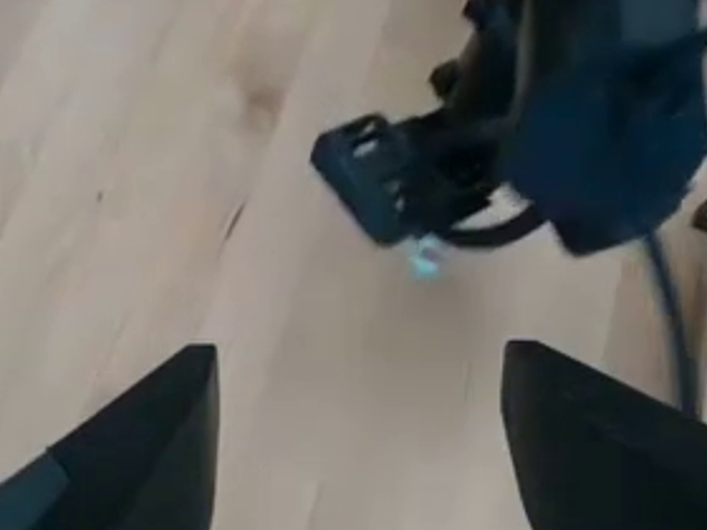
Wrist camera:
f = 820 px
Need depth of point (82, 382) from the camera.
That's 47.0 cm.

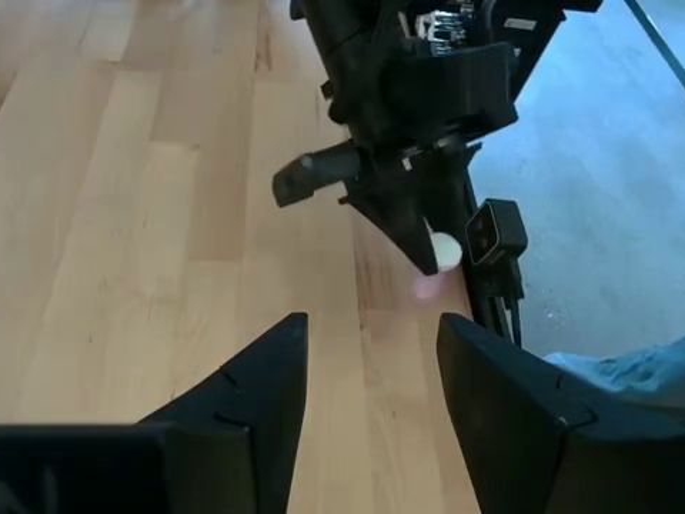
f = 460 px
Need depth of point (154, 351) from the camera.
That's 32.9 cm.

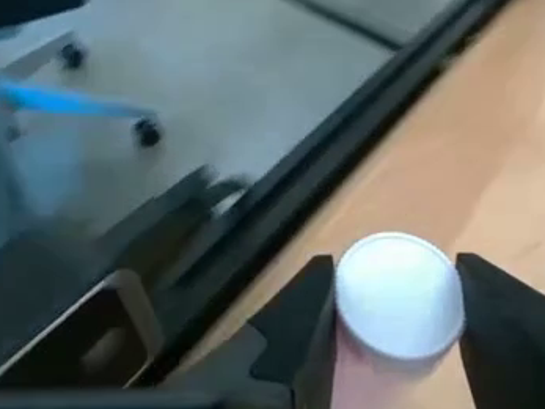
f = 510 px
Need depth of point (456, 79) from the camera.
That's 24.9 cm.

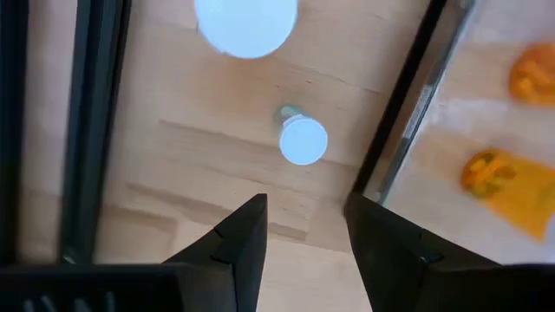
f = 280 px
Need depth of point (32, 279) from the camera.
That's 3.5 cm.

